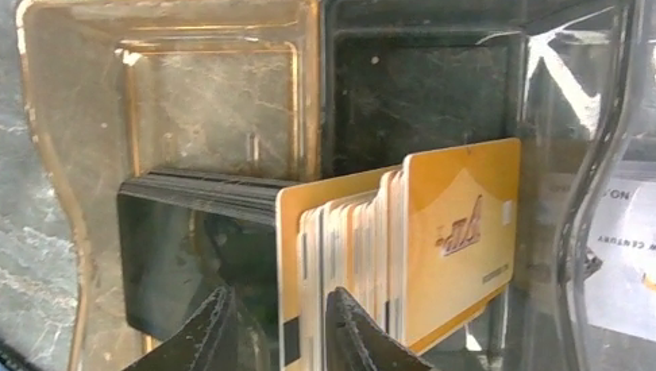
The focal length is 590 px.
Input: Distance of the surface at <335, 244> from the lens in centimetres?
Output: 15.8cm
Input: please estimate depth for the surface at <598, 355>
I need it in centimetres.
Output: 24.1cm
Input: Work out how far the surface at <614, 323> is from the camera's viewpoint. I need it in centimetres.
Output: 20.9cm
Input: How far does the camera sit from the surface at <328, 231> in centimetres?
Output: 15.7cm
Input: How far is the surface at <547, 354> from me, looking through this camera in centimetres?
Output: 23.0cm
Input: I need the actual distance from the surface at <614, 323> to the surface at <284, 58>, not the on-screen one. I need it in centimetres.
Output: 15.2cm
Input: Tell me how far into the scene the surface at <276, 35> sits, measured from the camera. I need it in centimetres.
Output: 21.7cm
Input: Estimate how far from the lens the surface at <284, 58> is. I need it in centimetres.
Output: 22.0cm
